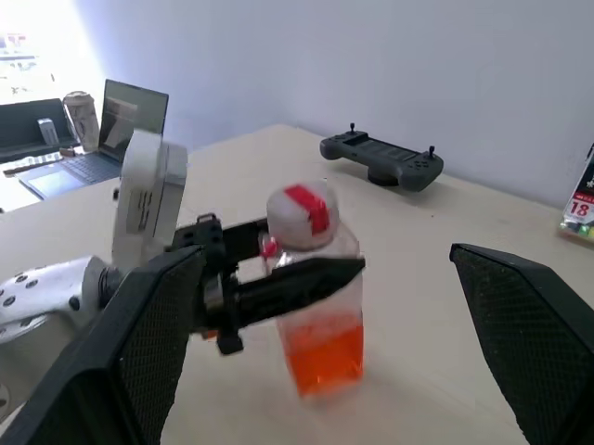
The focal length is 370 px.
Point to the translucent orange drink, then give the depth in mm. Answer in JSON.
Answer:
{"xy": [320, 351], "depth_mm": 243}

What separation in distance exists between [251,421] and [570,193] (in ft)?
1.780

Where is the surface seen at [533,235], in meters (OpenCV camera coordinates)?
(0.322, 0.015, 0.486)

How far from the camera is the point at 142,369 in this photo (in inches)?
2.56

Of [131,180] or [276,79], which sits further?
[276,79]

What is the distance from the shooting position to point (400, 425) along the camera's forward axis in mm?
268

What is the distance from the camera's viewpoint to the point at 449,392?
11.41 inches

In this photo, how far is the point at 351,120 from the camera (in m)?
0.765

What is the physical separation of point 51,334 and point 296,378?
0.154 metres

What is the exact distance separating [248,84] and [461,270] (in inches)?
37.06

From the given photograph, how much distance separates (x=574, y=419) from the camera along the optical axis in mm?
63

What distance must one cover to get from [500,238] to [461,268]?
0.444 metres

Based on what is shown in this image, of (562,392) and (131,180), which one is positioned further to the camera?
(131,180)

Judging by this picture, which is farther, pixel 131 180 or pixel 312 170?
pixel 312 170

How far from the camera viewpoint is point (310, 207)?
18.5 centimetres

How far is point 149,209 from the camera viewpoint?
6.76 inches

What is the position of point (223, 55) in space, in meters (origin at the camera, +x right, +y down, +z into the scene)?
(-0.186, -0.453, 0.975)

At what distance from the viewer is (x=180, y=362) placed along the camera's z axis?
82 mm
